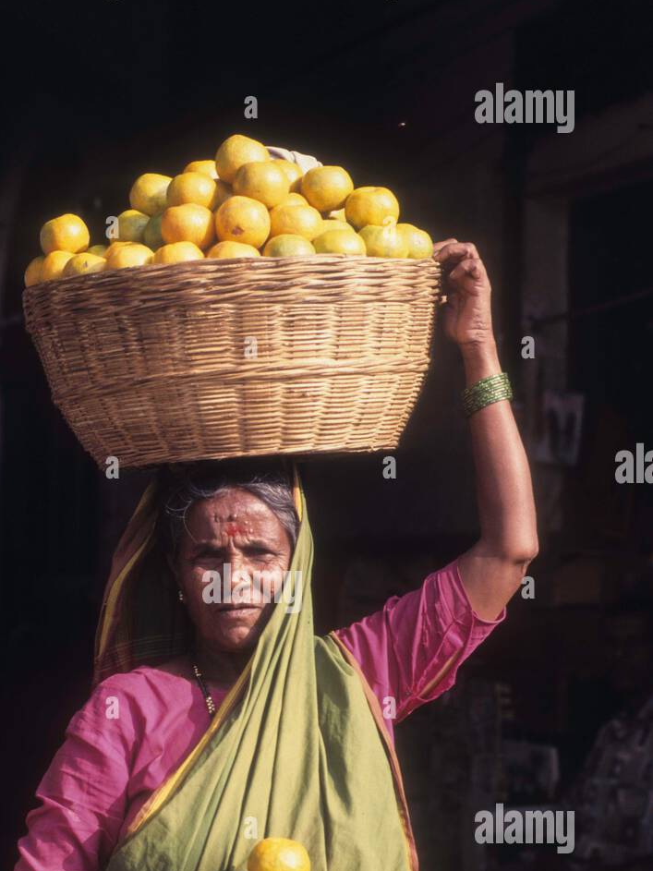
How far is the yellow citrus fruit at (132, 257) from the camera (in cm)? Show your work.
Opposite edges: (105, 255), (154, 255)
Physical size ≈ 8.2 cm
Apparent size = 154 − 105 = 49 px
Focal length ≈ 1400 px
Depth = focal length × physical size ÷ apparent size = 1400 × 8.2 ÷ 49 = 234.3 cm
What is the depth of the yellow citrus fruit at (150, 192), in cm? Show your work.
Opposite edges: (150, 172), (150, 217)
Physical size ≈ 8.4 cm
Apparent size = 217 − 172 = 45 px
Depth = focal length × physical size ÷ apparent size = 1400 × 8.4 ÷ 45 = 261.3 cm
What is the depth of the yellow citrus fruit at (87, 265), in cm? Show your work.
Opposite edges: (64, 268), (106, 261)
Physical size ≈ 7.3 cm
Apparent size = √((106 − 64)² + (268 − 261)²) = 43 px
Depth = focal length × physical size ÷ apparent size = 1400 × 7.3 ÷ 43 = 237.7 cm
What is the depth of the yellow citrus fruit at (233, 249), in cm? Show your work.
Opposite edges: (207, 252), (259, 252)
Physical size ≈ 8.8 cm
Apparent size = 259 − 207 = 52 px
Depth = focal length × physical size ÷ apparent size = 1400 × 8.8 ÷ 52 = 236.9 cm
